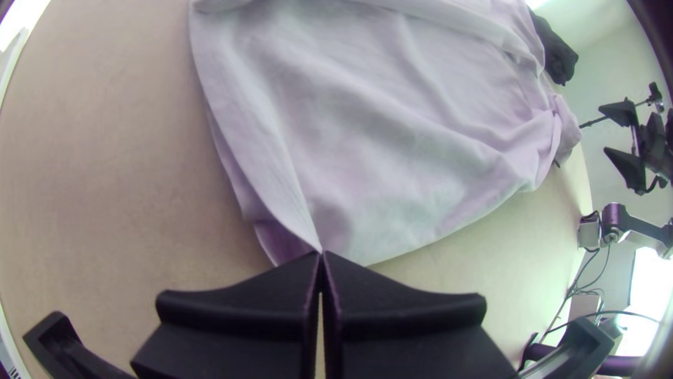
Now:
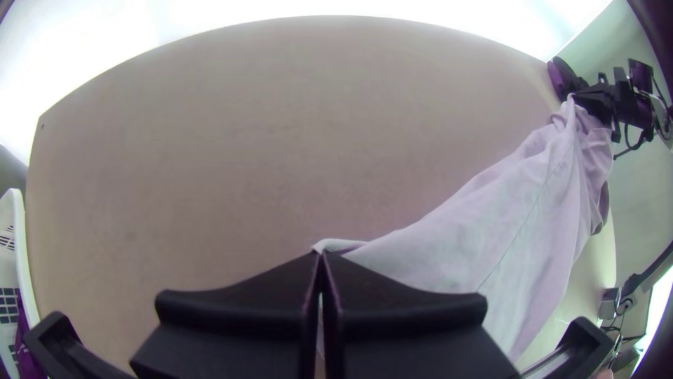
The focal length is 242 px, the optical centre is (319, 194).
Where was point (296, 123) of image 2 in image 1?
out of view
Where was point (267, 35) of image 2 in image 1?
out of view
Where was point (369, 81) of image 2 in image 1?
out of view
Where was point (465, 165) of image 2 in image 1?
out of view
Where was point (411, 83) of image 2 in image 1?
out of view
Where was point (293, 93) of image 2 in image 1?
out of view
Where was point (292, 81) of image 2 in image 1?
out of view
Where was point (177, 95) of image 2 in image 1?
out of view
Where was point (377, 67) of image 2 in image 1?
out of view
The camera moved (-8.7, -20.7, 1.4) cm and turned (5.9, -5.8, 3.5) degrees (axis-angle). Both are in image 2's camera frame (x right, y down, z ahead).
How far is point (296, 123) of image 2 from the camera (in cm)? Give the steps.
Match in image 1: out of view, so can't triangulate
Depth ~ 17.8 cm
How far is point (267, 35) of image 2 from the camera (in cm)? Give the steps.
Match in image 1: out of view, so can't triangulate
Depth ~ 19.9 cm
